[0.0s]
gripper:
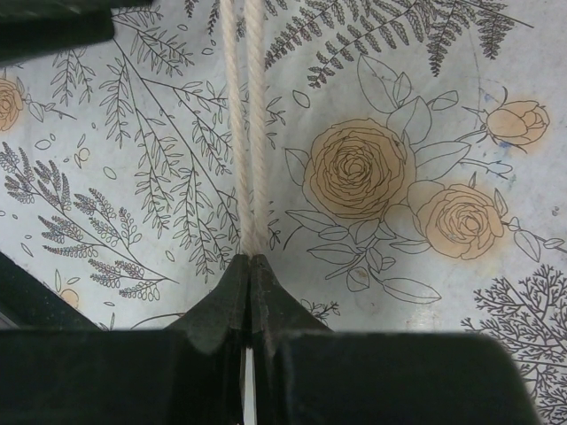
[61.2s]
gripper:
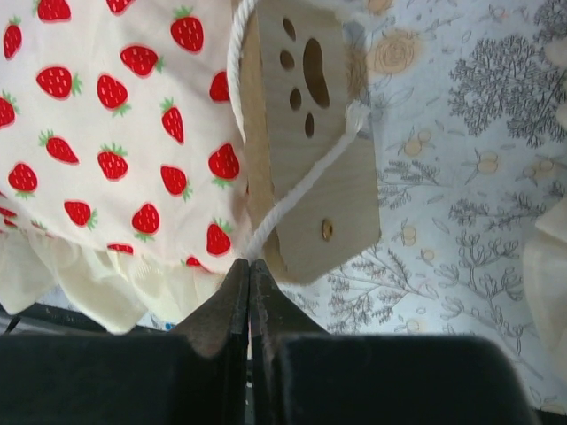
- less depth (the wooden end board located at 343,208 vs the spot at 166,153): spot at 166,153
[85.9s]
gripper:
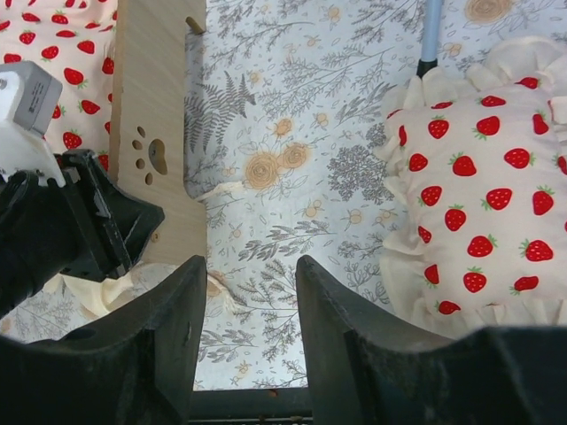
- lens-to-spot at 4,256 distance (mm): 207
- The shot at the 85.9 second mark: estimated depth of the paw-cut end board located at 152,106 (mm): 353
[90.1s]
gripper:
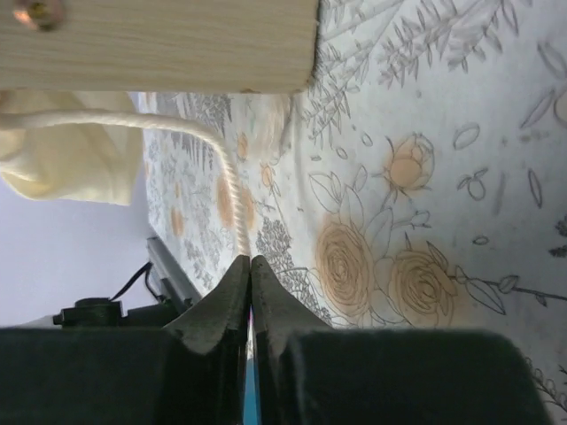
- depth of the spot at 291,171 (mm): 191
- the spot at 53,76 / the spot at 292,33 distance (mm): 89
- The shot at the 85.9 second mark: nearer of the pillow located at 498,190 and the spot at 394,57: pillow located at 498,190
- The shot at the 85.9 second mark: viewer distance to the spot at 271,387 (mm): 391
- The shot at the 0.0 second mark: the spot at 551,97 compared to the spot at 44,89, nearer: spot at 551,97
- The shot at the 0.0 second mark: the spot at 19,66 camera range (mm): 177
